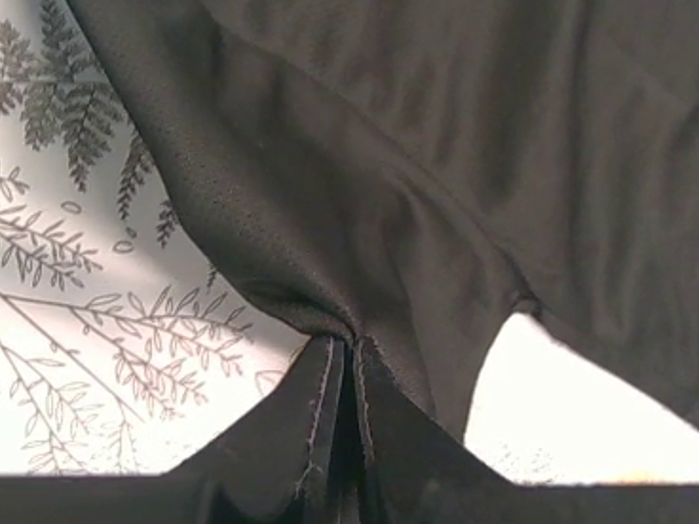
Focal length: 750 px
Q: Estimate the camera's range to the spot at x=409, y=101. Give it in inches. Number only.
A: 8.6
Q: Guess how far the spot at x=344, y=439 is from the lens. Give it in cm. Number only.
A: 10.2
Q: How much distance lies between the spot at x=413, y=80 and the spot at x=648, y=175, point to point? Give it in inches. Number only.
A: 3.9
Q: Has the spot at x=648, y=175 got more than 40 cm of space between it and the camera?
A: No.
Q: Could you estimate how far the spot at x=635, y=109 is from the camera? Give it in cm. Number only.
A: 25.3
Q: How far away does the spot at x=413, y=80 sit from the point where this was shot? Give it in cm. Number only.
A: 21.8
